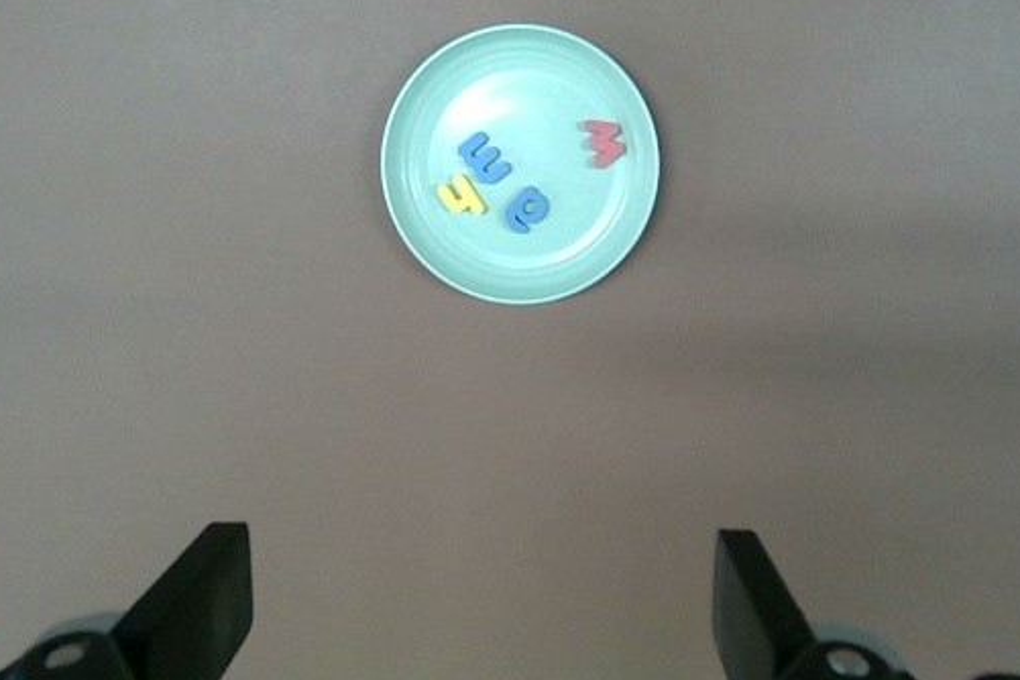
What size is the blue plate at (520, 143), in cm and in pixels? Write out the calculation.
Actual span ≈ 19.8 cm
Opposite edges: (520, 25), (520, 302)
Span in pixels = 302 − 25 = 277 px
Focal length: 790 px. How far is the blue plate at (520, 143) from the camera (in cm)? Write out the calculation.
Depth = focal length × actual span ÷ span in pixels = 790 × 19.8 ÷ 277 = 56.5 cm
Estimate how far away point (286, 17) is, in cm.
57.6
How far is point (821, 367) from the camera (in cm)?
60.9
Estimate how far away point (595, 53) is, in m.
0.549
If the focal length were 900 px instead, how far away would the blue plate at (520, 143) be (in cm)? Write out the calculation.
Depth = focal length × actual span ÷ span in pixels = 900 × 19.8 ÷ 277 = 64.3 cm
